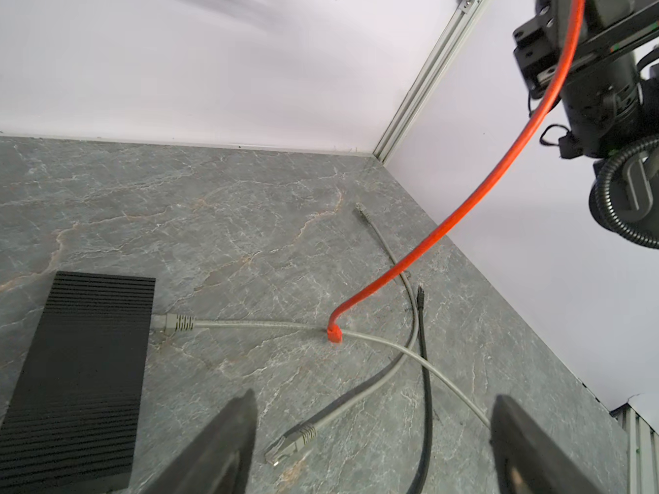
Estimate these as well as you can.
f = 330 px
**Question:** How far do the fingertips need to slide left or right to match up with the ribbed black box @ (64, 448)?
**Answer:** Left by 0.176 m

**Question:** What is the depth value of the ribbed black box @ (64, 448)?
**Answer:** Approximately 0.194 m

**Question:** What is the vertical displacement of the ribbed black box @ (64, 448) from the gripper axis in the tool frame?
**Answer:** Down by 0.107 m

